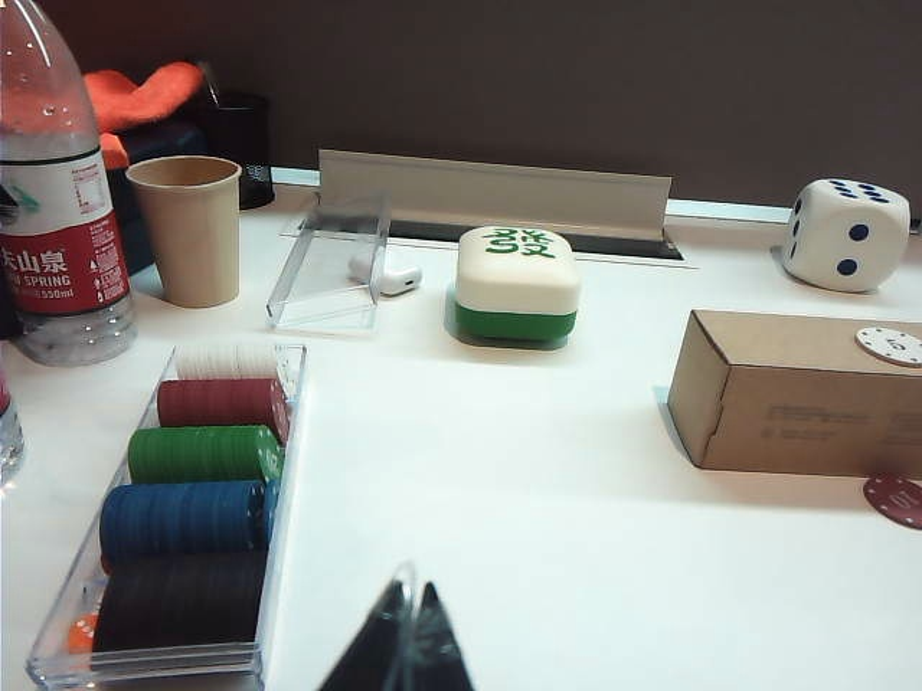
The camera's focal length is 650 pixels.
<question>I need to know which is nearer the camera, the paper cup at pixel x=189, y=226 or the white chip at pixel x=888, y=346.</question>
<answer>the white chip</answer>
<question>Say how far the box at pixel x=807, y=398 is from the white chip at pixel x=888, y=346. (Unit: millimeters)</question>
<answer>59 millimeters</answer>
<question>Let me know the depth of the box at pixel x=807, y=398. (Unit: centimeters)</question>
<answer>34.0 centimeters</answer>
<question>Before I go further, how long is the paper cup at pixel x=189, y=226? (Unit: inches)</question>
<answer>4.3 inches</answer>
